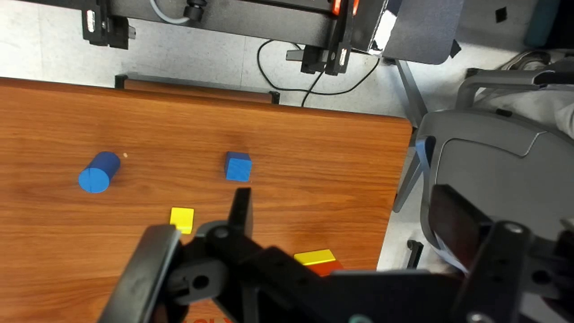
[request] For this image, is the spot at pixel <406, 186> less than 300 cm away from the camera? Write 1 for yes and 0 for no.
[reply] 1
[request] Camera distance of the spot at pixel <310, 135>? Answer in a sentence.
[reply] From the viewpoint of this photo, the spot at pixel <310, 135> is 47 cm away.
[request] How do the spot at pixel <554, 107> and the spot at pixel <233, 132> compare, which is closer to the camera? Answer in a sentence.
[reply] When the spot at pixel <554, 107> and the spot at pixel <233, 132> are compared by distance to the camera, the closer is the spot at pixel <233, 132>.
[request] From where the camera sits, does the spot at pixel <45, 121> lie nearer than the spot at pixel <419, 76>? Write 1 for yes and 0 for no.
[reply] 1
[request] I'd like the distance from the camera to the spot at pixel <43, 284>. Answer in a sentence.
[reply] Along the camera's viewing axis, the spot at pixel <43, 284> is 45 cm out.
